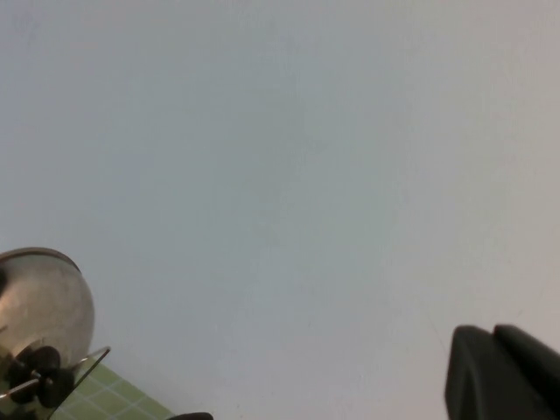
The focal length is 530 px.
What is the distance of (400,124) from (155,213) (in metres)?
0.338

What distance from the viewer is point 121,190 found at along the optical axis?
0.716 metres

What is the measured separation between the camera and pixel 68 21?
0.706 m

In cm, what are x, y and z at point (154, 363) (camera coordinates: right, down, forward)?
(-17.2, 19.8, 74.5)

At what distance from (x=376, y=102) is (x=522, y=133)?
141 mm

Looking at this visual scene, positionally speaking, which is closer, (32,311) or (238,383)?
(32,311)

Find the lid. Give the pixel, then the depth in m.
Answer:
[48, 298], 0.514 m

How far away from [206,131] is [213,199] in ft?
0.274

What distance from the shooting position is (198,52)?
0.629 m

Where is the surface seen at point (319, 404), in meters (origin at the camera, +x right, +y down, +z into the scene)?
(0.050, 0.217, 0.633)

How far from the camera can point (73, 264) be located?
55.6cm

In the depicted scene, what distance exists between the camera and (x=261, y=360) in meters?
0.663

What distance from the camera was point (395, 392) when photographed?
0.581 metres

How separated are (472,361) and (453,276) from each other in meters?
0.462

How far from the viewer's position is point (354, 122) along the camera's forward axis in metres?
0.560

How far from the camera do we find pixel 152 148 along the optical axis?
683 mm

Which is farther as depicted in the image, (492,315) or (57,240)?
(57,240)
